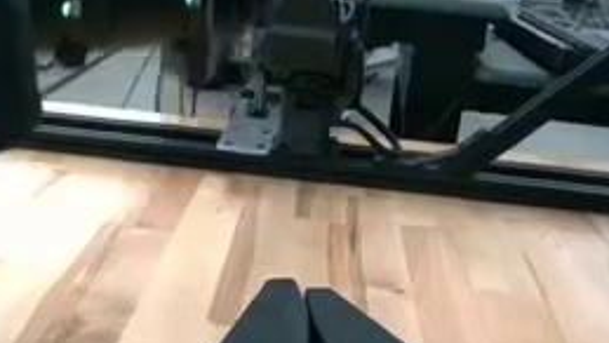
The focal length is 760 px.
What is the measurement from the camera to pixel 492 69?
1.042 m

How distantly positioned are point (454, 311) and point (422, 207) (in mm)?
186

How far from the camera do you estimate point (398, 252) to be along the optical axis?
58.5 centimetres

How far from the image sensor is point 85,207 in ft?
1.958

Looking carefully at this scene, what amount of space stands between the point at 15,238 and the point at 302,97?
30.0 cm

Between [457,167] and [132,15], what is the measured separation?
0.456 meters

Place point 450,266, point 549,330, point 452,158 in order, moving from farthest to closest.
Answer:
point 452,158
point 450,266
point 549,330

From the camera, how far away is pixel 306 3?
2.148 feet

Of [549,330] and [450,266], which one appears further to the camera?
[450,266]

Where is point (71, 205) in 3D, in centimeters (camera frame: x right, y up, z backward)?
(-18.8, -2.7, -59.8)

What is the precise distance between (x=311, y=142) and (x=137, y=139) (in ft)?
0.549

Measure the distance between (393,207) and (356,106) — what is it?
11.1 cm

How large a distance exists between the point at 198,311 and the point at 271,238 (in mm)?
130

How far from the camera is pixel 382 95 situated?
1.060 m

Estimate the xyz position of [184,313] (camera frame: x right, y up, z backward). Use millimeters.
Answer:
(-74, -87, -461)

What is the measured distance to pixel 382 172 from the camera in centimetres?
71.8

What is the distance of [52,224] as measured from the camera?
56.0 centimetres

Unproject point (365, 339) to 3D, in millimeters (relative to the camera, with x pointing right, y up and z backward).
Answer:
(7, -19, -86)

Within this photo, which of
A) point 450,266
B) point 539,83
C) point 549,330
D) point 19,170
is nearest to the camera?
point 549,330

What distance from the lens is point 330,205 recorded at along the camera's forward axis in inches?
26.06

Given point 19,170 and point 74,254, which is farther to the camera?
point 19,170

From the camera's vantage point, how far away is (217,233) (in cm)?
58.0

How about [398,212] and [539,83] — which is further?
[539,83]
